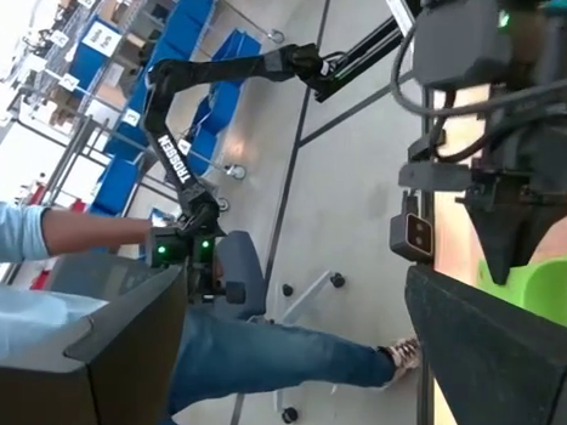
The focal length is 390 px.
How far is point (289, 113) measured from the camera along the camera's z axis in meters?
3.264

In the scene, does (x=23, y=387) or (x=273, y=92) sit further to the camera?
(x=273, y=92)

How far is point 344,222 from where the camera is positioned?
6.881 ft

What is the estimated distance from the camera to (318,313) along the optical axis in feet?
6.360

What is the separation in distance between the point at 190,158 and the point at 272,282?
5.185 feet

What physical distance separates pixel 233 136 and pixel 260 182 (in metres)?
0.812

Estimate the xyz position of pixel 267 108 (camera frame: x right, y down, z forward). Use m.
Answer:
(-0.159, -0.984, 3.728)

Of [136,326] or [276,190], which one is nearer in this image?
[136,326]

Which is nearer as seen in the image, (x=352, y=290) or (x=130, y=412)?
(x=130, y=412)

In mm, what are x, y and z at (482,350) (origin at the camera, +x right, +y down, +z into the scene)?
(38, 27, 78)

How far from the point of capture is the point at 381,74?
7.927 feet

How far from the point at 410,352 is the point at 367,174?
3.284ft

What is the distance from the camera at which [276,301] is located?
2.303 m

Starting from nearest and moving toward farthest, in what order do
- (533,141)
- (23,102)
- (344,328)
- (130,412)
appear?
(130,412), (533,141), (344,328), (23,102)

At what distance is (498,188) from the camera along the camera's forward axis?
0.307 m

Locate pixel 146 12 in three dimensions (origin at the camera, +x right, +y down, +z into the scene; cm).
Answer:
(-125.6, -182.3, 349.3)

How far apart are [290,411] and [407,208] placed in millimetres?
1523

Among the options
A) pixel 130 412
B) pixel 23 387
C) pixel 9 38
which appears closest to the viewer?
pixel 23 387

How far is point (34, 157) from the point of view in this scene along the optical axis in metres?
2.900

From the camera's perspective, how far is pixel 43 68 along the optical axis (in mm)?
2596

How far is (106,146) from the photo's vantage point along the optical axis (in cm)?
313.6

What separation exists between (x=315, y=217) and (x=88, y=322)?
2.283 meters

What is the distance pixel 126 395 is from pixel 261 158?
10.936 ft
